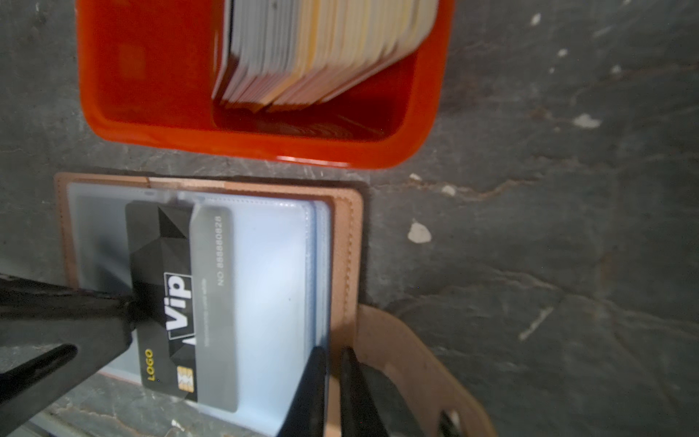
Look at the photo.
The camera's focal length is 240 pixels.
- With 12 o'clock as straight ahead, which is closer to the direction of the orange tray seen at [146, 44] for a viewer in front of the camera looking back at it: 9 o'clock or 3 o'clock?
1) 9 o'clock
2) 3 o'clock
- 2)
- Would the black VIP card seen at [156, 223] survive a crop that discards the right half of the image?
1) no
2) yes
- 2)
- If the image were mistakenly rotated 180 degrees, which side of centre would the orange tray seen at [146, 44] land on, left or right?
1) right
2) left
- 1)
